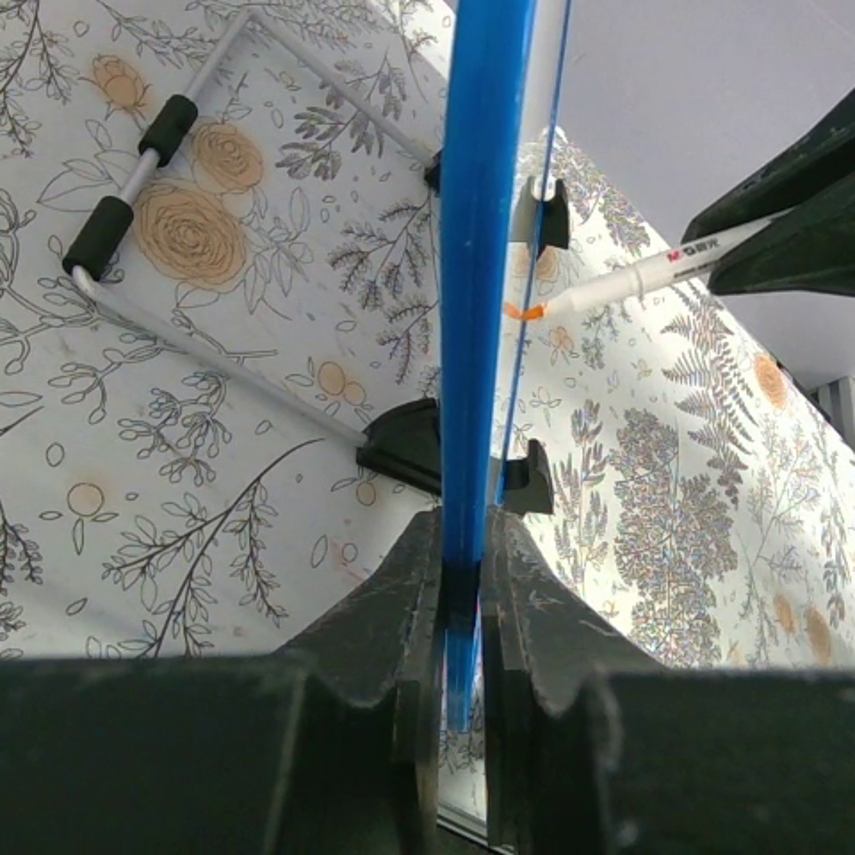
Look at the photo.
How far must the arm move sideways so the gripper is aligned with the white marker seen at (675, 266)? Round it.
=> 6 cm to the right
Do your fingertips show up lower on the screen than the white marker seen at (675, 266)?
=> yes
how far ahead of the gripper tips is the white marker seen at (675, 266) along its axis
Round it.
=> 10 cm
